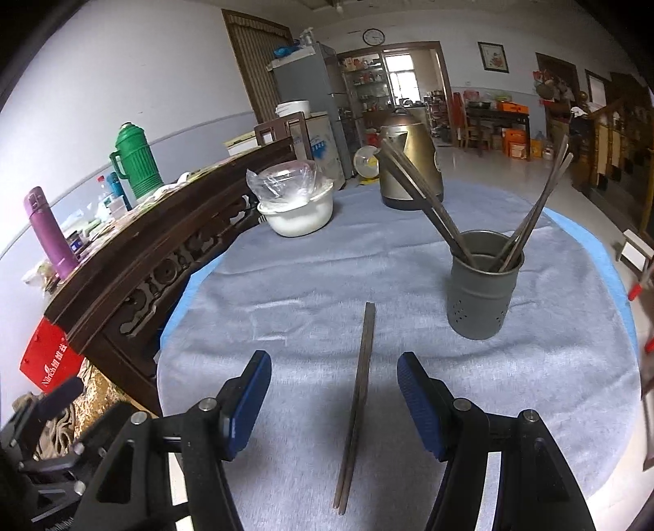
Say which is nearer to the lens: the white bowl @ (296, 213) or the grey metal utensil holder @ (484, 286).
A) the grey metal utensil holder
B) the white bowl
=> A
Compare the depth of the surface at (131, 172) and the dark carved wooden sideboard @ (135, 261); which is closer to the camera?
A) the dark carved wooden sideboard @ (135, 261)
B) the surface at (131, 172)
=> A
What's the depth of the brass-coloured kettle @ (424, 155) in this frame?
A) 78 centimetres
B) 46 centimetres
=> B
